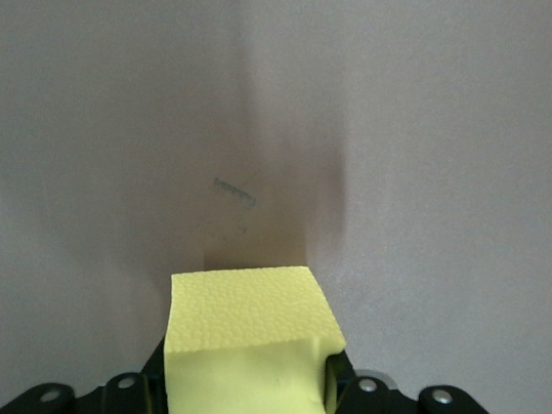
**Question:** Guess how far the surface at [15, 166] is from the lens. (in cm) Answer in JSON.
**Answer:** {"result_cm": 16.8}

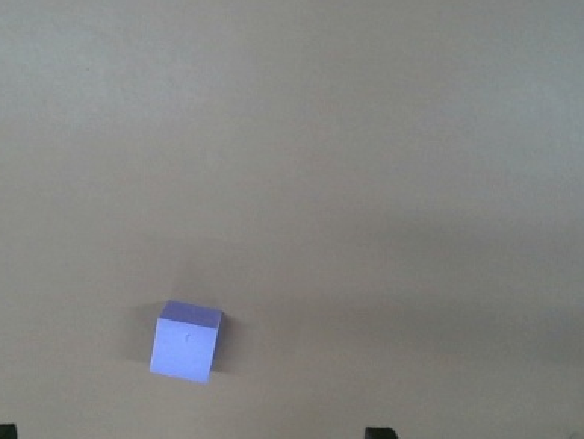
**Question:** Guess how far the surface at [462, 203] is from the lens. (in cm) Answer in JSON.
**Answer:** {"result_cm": 62.5}

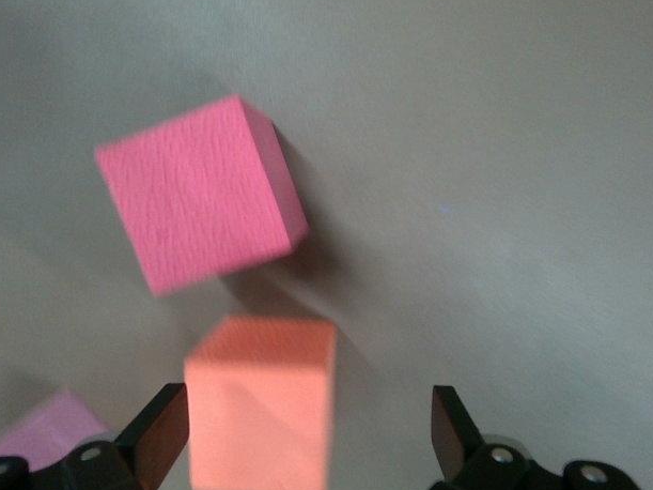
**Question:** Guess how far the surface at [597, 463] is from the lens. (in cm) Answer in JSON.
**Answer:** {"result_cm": 9.2}

